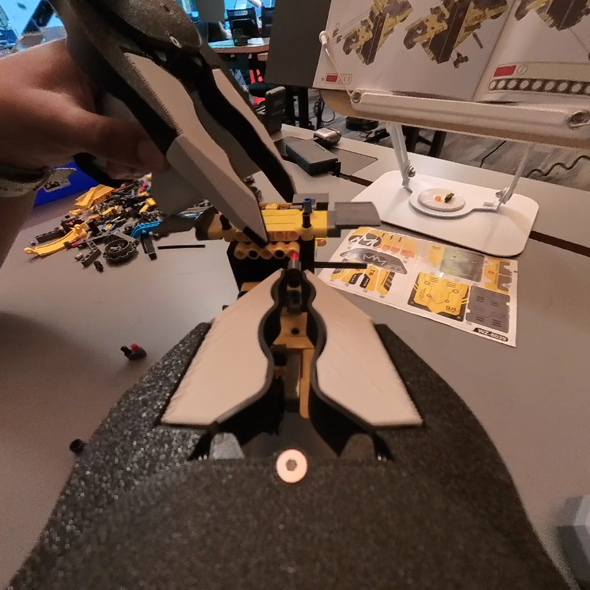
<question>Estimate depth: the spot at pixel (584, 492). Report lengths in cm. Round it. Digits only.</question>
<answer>15</answer>
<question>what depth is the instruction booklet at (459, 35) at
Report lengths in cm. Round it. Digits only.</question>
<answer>22</answer>
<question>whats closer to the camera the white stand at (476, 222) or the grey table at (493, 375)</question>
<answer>grey table</answer>
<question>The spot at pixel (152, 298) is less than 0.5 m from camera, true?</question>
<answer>Yes</answer>
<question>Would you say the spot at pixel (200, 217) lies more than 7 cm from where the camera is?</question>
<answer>Yes</answer>
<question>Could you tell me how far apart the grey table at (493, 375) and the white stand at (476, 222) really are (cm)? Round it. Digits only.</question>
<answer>23</answer>
